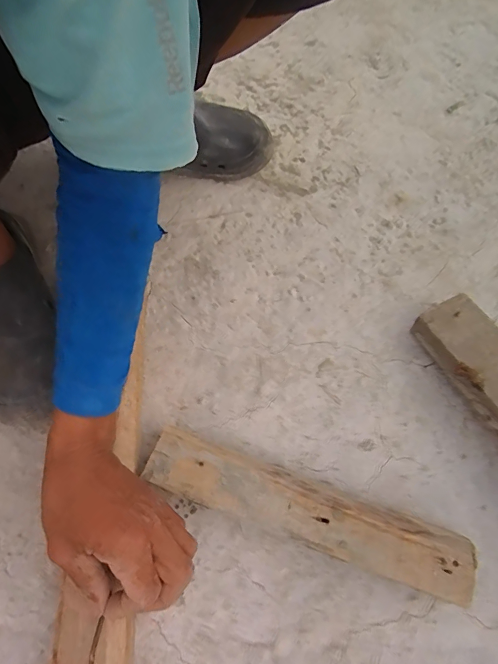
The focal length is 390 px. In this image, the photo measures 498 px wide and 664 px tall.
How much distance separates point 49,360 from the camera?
389mm

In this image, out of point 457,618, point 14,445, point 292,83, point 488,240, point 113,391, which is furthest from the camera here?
point 292,83

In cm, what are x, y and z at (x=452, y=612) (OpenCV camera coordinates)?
(18.2, 25.1, 34.5)

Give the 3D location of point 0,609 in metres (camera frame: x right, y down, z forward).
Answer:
(-0.222, 0.247, 0.344)

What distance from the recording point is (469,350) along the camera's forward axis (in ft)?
1.30

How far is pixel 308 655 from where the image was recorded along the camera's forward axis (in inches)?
13.10

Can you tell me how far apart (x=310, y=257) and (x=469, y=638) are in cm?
41.2

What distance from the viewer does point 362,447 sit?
0.40m

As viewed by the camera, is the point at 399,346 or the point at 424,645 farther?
the point at 399,346

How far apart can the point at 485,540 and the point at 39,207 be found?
63.5 centimetres

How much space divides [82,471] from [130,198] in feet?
0.68

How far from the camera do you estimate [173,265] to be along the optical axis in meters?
0.48

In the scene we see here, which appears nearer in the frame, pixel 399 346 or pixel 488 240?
pixel 399 346

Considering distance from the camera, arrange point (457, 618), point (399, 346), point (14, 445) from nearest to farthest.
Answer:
point (457, 618), point (14, 445), point (399, 346)

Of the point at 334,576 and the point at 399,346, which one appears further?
the point at 399,346

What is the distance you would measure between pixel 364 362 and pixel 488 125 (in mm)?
426

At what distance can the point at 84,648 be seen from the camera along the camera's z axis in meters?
0.30

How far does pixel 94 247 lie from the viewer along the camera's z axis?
0.28 metres

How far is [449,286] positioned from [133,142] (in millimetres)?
397

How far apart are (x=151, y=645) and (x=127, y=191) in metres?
0.38

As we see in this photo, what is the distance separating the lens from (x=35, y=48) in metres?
0.20

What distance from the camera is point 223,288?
0.47 metres

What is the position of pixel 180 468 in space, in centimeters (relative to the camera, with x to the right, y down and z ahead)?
(-6.4, 12.8, 36.0)
